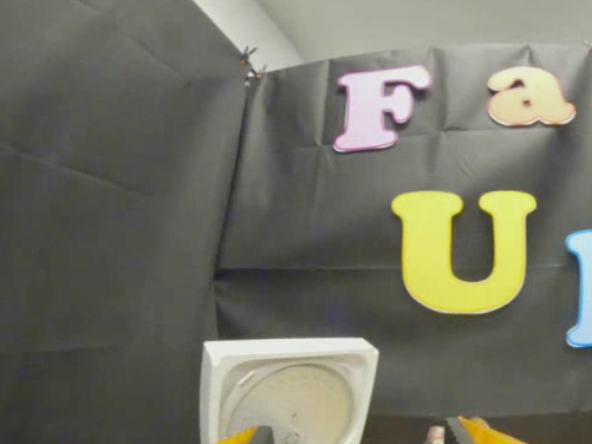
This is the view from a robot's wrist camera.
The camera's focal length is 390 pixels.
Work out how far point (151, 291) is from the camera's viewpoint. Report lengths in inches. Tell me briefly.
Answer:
In camera coordinates, point (151, 291) has a depth of 34.6 in.
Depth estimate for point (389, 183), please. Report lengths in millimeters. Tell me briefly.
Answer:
Point (389, 183) appears at a camera distance of 991 mm.
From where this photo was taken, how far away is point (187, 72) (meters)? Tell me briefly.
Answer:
Along the camera's viewing axis, point (187, 72) is 1.063 m out.
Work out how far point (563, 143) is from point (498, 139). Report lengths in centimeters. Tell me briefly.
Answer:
The vector from point (563, 143) to point (498, 139) has a length of 18.4 cm.
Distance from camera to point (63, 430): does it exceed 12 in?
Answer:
yes
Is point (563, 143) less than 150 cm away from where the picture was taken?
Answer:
yes
